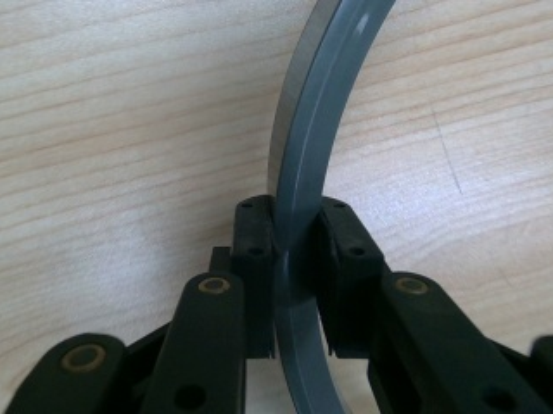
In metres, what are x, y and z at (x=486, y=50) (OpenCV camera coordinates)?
(0.072, -0.054, 0.133)

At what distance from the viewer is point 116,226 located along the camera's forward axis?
12.3 centimetres

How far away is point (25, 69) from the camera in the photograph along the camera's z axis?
0.107 meters

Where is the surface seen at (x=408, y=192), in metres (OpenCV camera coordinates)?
(0.048, -0.005, 0.140)

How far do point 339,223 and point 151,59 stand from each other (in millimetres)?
77

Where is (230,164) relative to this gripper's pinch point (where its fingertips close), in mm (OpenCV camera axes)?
(-18, -22, 12)

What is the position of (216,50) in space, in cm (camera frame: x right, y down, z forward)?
(-1.9, -4.9, 11.7)

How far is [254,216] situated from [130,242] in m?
0.056

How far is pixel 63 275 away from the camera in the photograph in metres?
0.123

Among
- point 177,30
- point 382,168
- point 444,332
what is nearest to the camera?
point 444,332

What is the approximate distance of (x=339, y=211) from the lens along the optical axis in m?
0.093

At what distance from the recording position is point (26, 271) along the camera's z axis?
0.396 ft

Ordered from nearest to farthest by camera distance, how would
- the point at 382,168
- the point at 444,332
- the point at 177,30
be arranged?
the point at 444,332 < the point at 177,30 < the point at 382,168

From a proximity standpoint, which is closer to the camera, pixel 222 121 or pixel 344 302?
pixel 344 302

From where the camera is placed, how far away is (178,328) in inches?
2.37

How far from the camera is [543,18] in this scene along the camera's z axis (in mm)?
134

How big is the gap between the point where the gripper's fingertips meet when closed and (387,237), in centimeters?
4.8

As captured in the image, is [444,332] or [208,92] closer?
[444,332]

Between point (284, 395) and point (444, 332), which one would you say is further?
point (284, 395)

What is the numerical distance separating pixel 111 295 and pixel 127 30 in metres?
0.088

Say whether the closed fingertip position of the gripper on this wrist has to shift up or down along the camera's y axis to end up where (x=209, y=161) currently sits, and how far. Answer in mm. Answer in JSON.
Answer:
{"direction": "up", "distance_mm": 23}

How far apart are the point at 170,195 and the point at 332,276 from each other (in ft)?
0.221

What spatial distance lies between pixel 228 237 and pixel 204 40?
65 mm

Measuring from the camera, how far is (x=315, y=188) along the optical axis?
0.089 m

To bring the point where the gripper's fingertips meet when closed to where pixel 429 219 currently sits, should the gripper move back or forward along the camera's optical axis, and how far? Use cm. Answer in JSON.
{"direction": "forward", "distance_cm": 3.0}

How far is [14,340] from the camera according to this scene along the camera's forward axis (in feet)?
0.410

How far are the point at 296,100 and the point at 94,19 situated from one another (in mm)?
72
